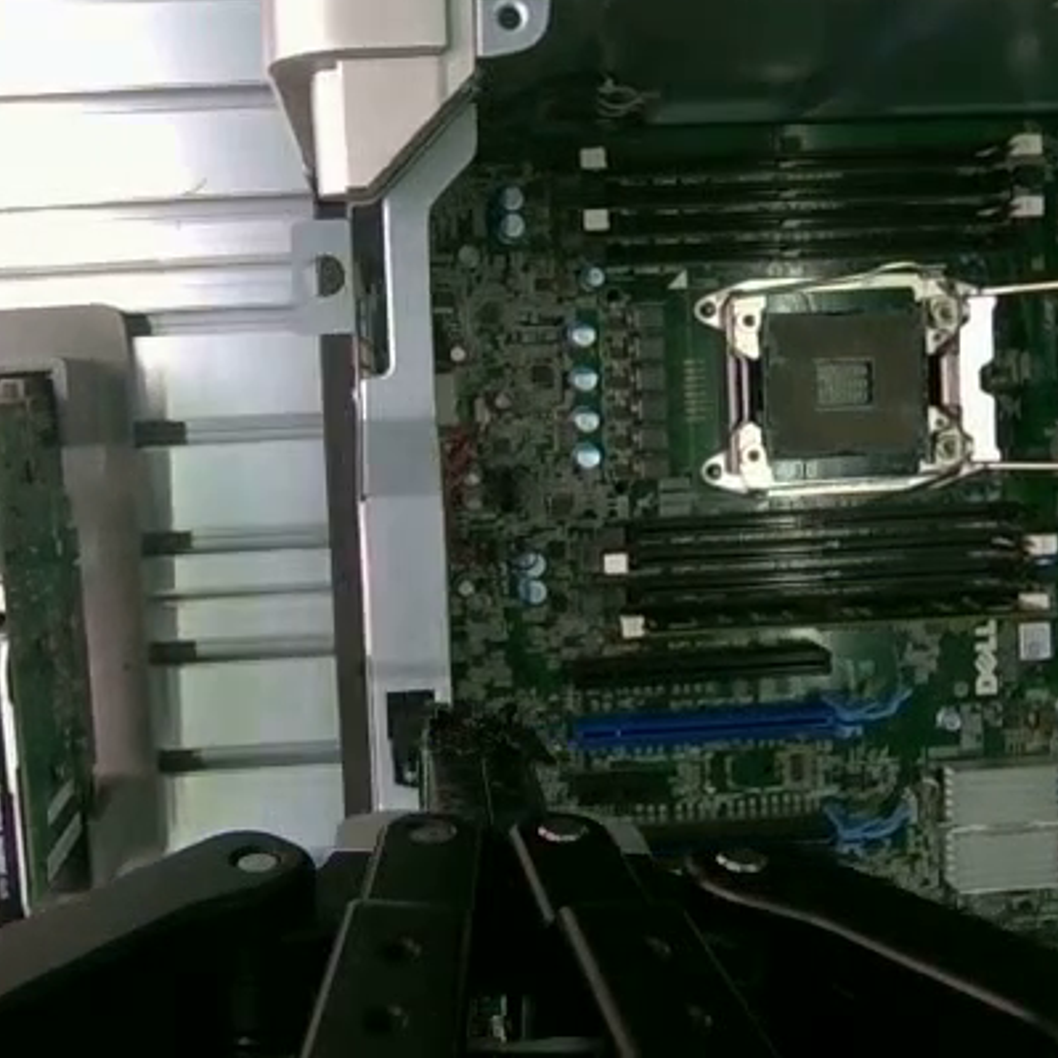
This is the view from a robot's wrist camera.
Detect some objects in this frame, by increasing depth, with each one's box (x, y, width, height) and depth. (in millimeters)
1. blue plastic part: [825, 801, 87, 53]; 360 mm
2. blue plastic part: [570, 692, 340, 58]; 360 mm

